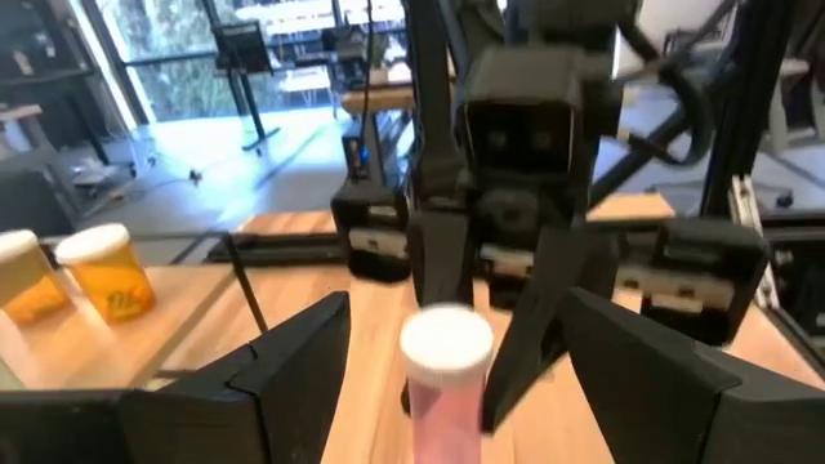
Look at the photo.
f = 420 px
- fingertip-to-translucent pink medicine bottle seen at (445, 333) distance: 0.5 inches
